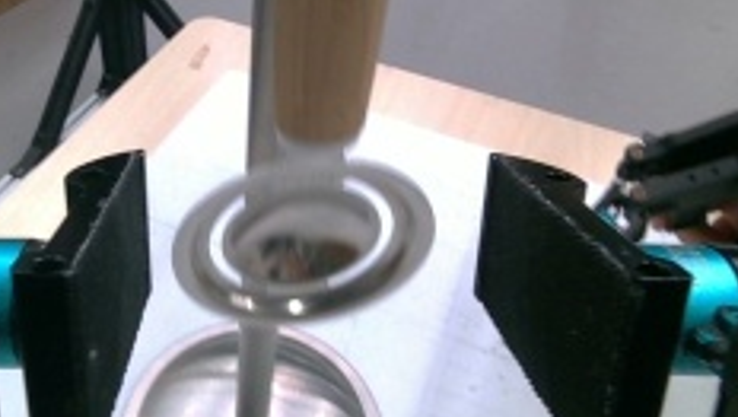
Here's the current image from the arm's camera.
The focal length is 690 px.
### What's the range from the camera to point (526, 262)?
97mm.

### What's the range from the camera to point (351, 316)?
460mm.

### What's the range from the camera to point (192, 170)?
529mm.

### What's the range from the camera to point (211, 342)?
422mm.

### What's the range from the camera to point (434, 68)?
1788mm.

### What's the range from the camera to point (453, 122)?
635mm.

